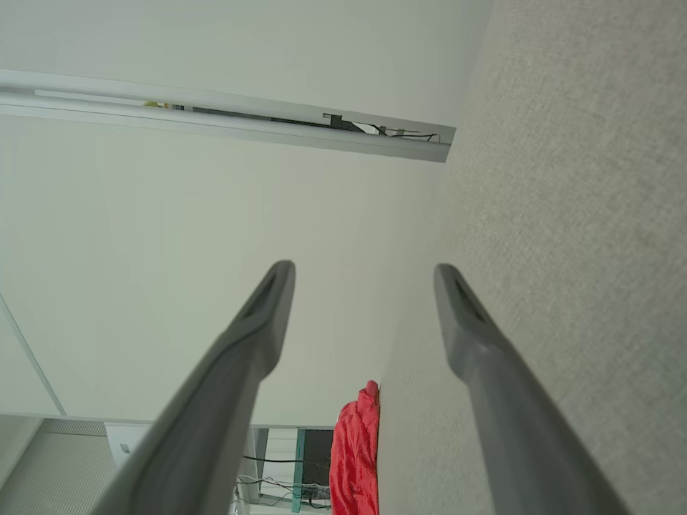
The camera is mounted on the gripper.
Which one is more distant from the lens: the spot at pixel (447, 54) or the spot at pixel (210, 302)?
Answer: the spot at pixel (210, 302)
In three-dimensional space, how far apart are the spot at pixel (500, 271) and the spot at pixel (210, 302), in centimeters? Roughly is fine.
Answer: 80 centimeters
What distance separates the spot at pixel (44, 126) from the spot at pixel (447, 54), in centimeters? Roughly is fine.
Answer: 73 centimeters
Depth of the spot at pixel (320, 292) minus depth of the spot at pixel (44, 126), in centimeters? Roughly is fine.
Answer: 23 centimeters
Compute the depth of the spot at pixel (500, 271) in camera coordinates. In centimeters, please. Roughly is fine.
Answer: 22 centimeters
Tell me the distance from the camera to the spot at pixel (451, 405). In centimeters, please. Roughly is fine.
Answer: 27 centimeters
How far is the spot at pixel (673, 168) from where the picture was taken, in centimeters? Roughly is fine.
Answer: 11 centimeters
